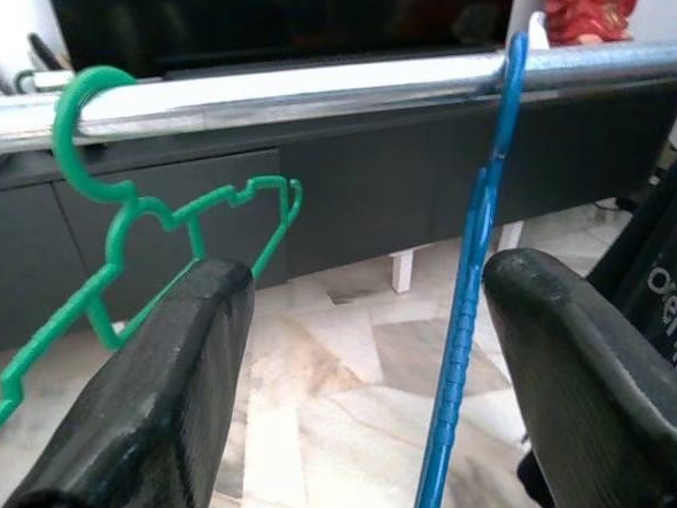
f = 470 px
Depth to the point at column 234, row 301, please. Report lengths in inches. I'd estimate 3.3 inches.
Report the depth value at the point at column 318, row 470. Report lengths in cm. It's 91.8 centimetres away.
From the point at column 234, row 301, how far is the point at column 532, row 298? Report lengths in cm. Best guess: 5.3 centimetres.
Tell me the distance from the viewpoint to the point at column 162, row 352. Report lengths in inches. The camera is 2.5 inches from the point at column 162, row 352.
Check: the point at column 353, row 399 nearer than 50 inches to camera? yes
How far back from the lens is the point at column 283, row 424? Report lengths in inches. I'd estimate 39.1 inches.
